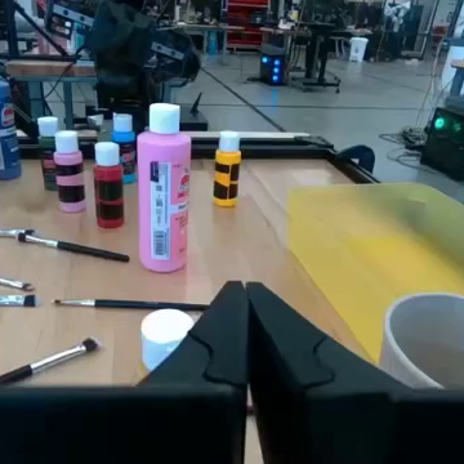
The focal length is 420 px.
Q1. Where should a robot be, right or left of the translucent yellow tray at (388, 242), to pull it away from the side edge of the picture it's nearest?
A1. left

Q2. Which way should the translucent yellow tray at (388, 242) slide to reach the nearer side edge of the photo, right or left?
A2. right

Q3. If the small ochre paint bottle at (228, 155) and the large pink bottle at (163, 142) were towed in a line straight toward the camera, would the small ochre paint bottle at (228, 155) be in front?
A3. no

